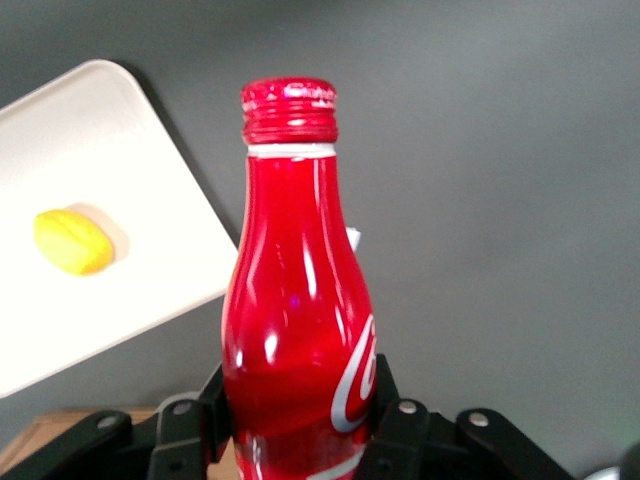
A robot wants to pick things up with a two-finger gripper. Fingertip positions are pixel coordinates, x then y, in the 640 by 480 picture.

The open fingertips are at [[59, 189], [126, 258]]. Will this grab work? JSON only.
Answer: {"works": false, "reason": "slips"}

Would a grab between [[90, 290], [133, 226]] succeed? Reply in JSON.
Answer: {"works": false, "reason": "slips"}

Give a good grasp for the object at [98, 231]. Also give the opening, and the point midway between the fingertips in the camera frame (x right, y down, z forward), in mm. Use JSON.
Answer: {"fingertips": [[39, 207], [108, 273]], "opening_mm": 89, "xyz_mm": [-252, 1, 386]}

